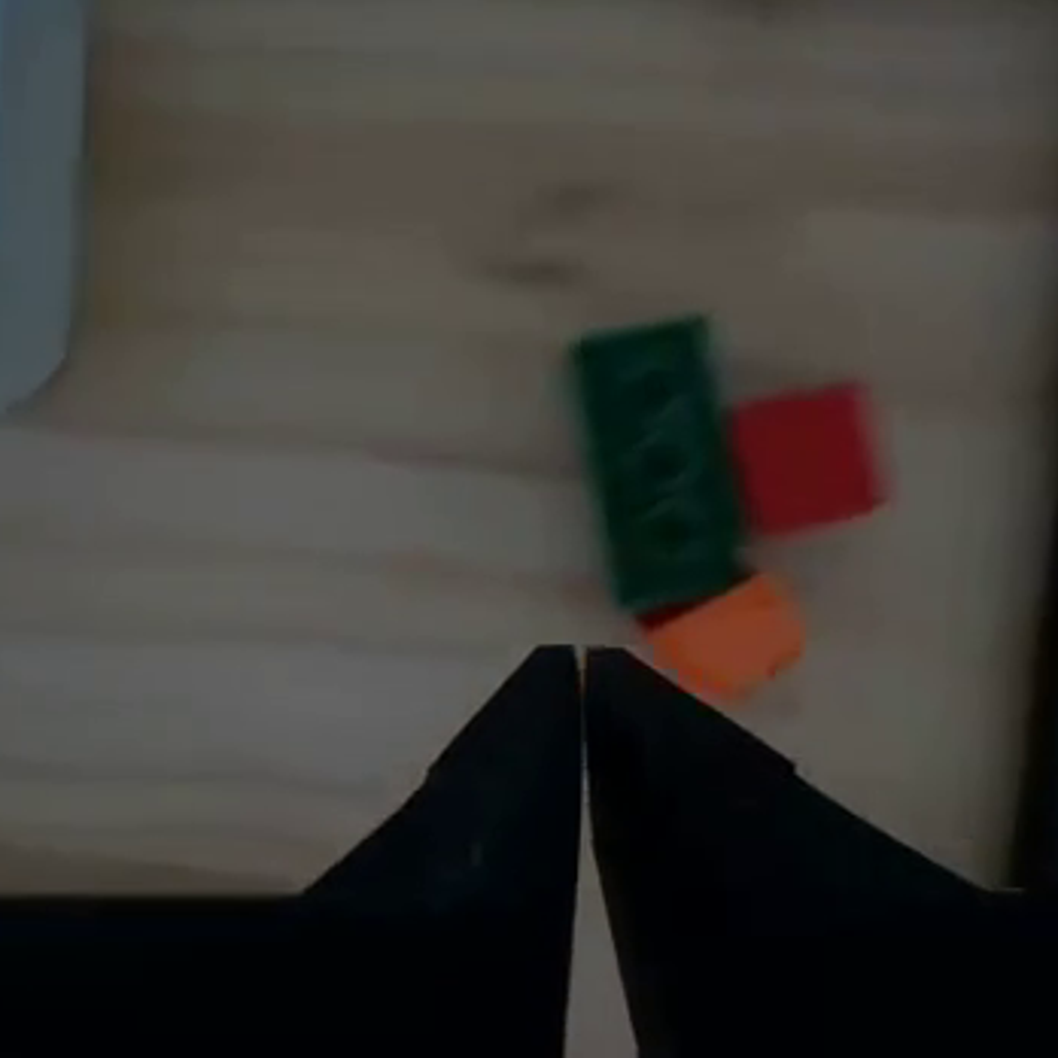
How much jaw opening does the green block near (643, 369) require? 1.3 in.
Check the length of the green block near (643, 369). 2.5 in.
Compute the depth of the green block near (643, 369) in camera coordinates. 8.9 in.
